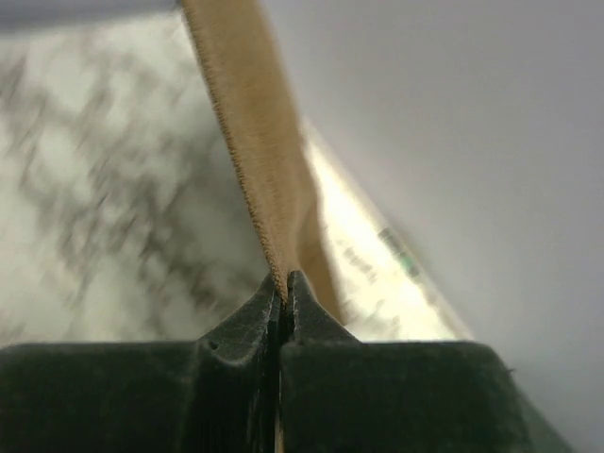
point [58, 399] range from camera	3.0 centimeters
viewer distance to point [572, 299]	49.6 centimeters
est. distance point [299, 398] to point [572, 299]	59.6 centimeters
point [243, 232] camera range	53.1 centimeters
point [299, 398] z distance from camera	3.0 centimeters
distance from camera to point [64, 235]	43.0 centimeters
